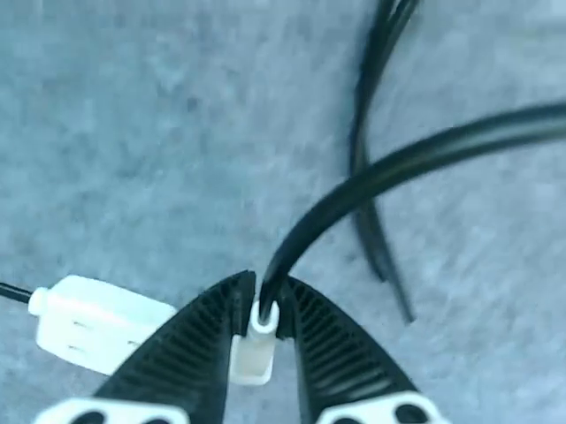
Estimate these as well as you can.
Given 4 inches, is the spot at (511, 166) nearer the camera than that? Return a boolean.
False
Depth of the spot at (505, 379) from the viewer (inches)? Digits only.
6.7
Could you tell me how far apart the spot at (413, 79) and the spot at (409, 362) really are (inches)? Digits only.
4.6
Camera distance of the spot at (370, 235) (inches)? Digits only.
6.0
If I drew a straight line from the spot at (511, 166) to the spot at (432, 209), how long would it be (inches)? Digits only.
1.2
The spot at (547, 298) farther than the spot at (413, 79) by (inches)? Digits only.
0.9
What depth does the camera see the spot at (409, 362) at (inches)? Digits only.
6.8
